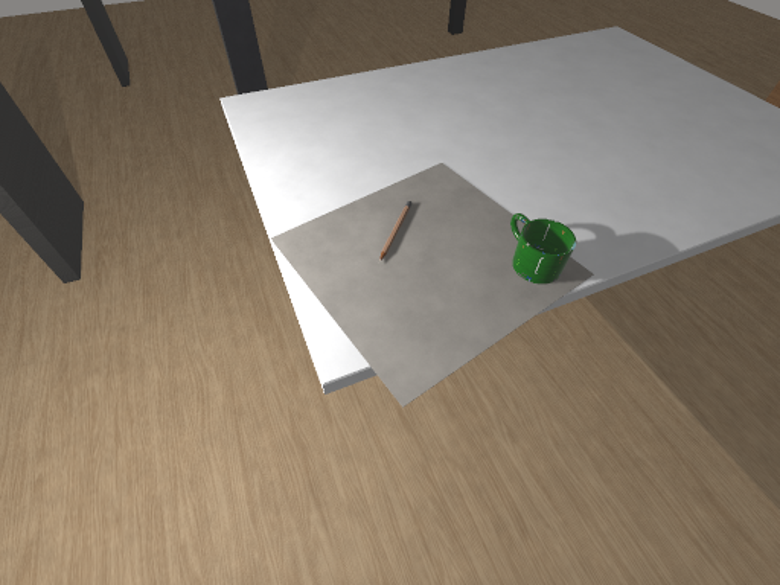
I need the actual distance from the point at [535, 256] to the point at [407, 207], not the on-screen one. 0.231 m
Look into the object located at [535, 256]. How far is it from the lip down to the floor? 0.056 m
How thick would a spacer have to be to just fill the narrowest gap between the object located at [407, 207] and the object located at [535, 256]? 0.167 m
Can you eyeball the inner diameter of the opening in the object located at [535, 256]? 0.069 m
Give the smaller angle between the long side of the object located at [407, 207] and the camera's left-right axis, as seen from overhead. 70°
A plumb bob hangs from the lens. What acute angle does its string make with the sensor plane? 51°
